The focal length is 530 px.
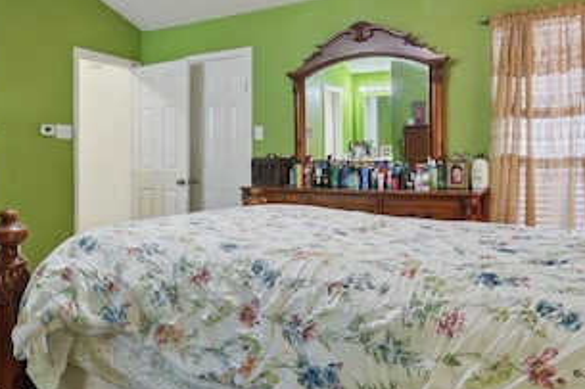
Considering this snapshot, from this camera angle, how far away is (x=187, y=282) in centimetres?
137

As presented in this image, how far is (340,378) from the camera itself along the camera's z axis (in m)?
1.19

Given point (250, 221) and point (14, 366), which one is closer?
point (14, 366)

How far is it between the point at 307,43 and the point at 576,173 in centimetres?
212

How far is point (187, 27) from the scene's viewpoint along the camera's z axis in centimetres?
497

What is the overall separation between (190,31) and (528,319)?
14.9 feet

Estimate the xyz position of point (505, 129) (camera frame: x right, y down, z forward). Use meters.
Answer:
(1.39, -0.46, 3.90)

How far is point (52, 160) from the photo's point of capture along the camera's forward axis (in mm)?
4220

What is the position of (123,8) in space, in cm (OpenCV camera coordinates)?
(-163, -180, 478)

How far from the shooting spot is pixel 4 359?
1583 mm

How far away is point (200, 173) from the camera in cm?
500

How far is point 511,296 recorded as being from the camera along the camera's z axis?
112 centimetres

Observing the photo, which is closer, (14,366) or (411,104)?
(14,366)

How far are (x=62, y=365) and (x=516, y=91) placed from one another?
134 inches

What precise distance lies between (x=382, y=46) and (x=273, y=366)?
3.42 meters

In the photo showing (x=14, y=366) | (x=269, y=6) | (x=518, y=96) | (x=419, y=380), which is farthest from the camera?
(x=269, y=6)

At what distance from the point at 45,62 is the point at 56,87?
231 millimetres

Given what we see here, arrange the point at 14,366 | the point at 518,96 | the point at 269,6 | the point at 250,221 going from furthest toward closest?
the point at 269,6, the point at 518,96, the point at 250,221, the point at 14,366

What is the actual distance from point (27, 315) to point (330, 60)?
3.41 metres

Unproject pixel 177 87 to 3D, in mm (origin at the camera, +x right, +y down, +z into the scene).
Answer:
(-1108, -1027, 4852)

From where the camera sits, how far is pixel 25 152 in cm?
398

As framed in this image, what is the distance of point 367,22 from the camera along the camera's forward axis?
4.27 meters

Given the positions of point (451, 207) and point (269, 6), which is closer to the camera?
point (451, 207)
